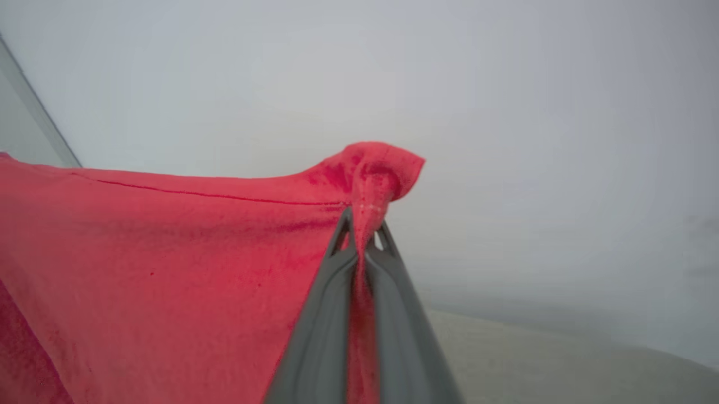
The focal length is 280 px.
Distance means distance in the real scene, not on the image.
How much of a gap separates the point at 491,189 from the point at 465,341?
0.23 meters

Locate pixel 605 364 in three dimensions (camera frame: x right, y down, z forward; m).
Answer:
(0.299, 0.202, 0.309)

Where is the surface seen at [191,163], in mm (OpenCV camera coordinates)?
(-367, -75, 601)

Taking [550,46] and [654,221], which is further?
[654,221]

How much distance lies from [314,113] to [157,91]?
0.34m

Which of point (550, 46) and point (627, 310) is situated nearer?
point (550, 46)

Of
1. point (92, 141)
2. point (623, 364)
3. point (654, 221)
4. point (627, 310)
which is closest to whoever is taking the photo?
point (623, 364)

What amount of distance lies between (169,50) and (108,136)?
0.32 m

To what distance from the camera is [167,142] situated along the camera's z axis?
0.59 m

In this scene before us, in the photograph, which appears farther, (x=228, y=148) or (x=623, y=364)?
(x=228, y=148)

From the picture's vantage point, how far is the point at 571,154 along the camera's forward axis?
0.39 meters

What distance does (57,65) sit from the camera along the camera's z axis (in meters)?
0.57

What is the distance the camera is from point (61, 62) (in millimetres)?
561

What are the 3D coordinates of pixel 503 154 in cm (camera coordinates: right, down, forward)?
(22.1, -6.5, 41.1)

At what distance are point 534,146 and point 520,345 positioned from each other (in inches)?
10.81

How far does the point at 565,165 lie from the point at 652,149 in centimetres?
10.7

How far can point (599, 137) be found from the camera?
0.36 metres

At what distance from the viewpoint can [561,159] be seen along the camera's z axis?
0.39 metres

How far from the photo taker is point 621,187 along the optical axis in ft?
1.26

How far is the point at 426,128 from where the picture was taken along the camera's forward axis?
423mm

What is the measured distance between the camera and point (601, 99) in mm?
342

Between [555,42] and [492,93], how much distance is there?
0.09 metres

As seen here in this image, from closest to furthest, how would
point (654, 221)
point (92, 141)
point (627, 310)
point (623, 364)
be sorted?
point (623, 364) → point (654, 221) → point (627, 310) → point (92, 141)
